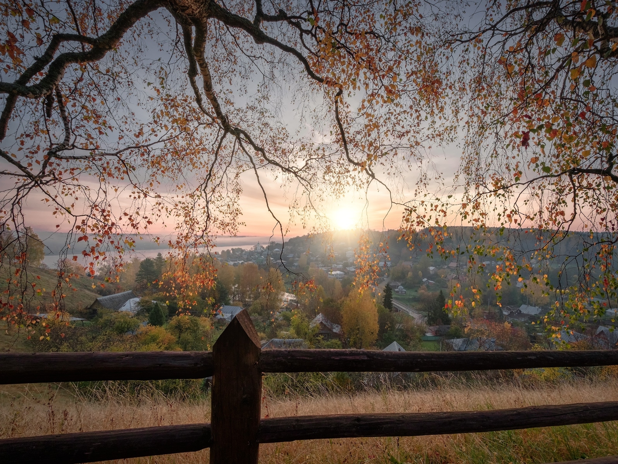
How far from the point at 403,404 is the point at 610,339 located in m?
58.3

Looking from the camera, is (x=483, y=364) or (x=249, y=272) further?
(x=249, y=272)

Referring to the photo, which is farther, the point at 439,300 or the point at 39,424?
the point at 439,300

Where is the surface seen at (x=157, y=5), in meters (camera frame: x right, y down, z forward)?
(-2.49, -3.76, 4.88)

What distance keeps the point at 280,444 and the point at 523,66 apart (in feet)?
25.6

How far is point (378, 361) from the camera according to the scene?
2071 millimetres

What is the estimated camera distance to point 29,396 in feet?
22.7

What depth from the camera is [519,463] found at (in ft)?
9.14

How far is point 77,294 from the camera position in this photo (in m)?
43.9

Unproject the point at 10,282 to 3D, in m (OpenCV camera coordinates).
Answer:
(-5.97, 1.03, 6.12)

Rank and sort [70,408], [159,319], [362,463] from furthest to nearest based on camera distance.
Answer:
[159,319], [70,408], [362,463]

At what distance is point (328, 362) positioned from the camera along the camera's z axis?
6.66ft

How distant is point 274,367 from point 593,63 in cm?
431

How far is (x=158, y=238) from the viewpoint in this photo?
8633mm

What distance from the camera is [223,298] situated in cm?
4577

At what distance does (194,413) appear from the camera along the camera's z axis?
4.97m

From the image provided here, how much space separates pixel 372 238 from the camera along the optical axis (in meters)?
8.31

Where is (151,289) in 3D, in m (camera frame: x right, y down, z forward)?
(-26.33, 9.76, 49.68)

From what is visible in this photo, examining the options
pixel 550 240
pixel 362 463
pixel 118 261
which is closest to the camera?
pixel 362 463

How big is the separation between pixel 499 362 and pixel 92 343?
35.4 meters

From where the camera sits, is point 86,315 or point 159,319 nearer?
point 159,319

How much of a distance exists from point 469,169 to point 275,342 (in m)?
29.6

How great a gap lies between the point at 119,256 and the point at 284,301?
4899 cm
